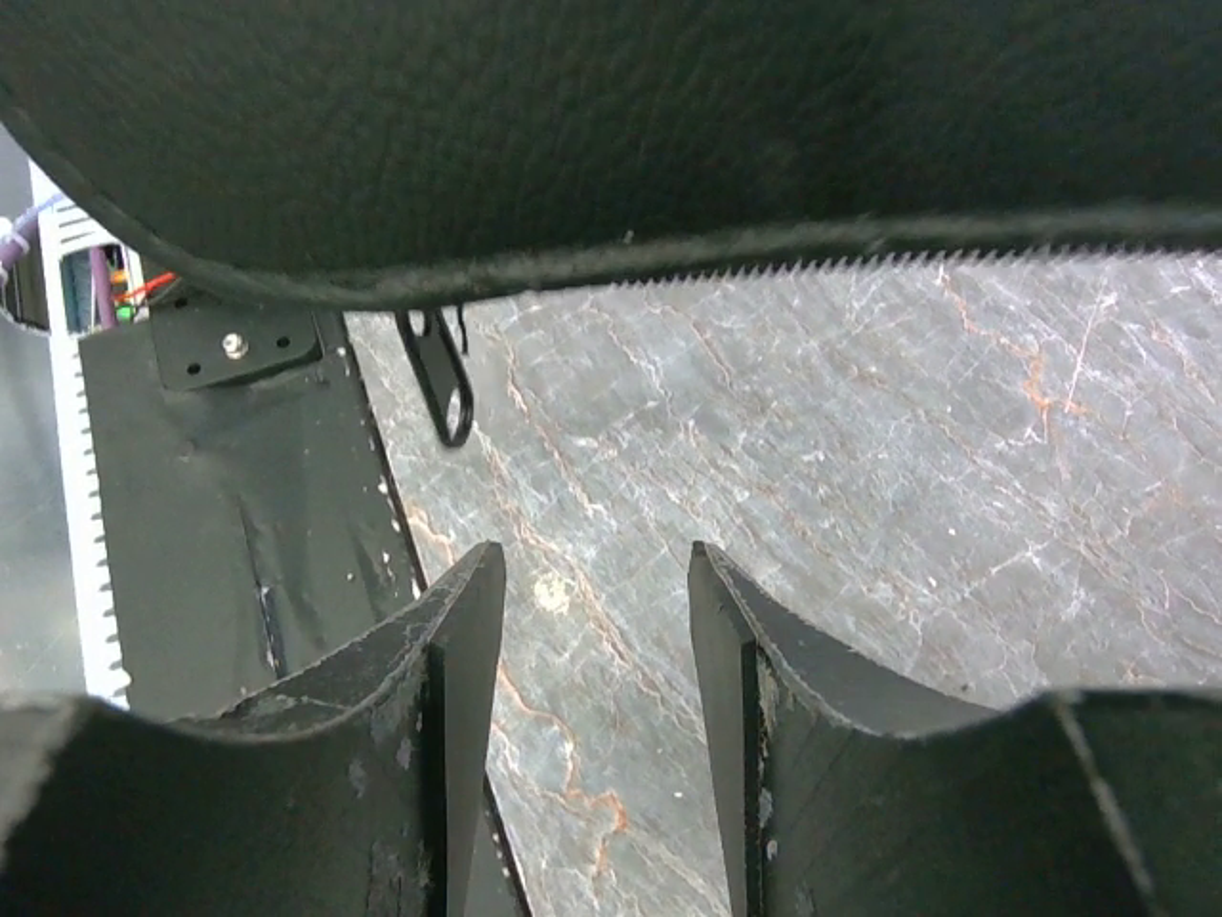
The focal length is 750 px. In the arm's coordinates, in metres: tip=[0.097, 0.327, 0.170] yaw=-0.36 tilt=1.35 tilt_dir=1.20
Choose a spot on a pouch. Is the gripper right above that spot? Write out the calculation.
Pouch: at (611, 134)
Spot straight below the gripper: (597, 564)
Offset right in the picture ~ -0.002 m
Offset up in the picture ~ 0.002 m
Picture right, in the arm's axes = (cos(yaw), sin(yaw)) = (cos(-0.36), sin(-0.36)) = (0.936, -0.352)
Picture up, in the arm's axes = (-sin(yaw), cos(yaw)) = (0.352, 0.936)
Move = offset right * picture right + offset up * picture up = -0.002 * (0.936, -0.352) + 0.002 * (0.352, 0.936) = (-0.001, 0.003) m
Target = tip + move = (0.097, 0.327) + (-0.001, 0.003) = (0.096, 0.330) m
Distance to move = sqrt((-0.001)**2 + 0.003**2) = 0.003 m
Lined up (within 0.02 m)? 0.003 < 0.02, so yes
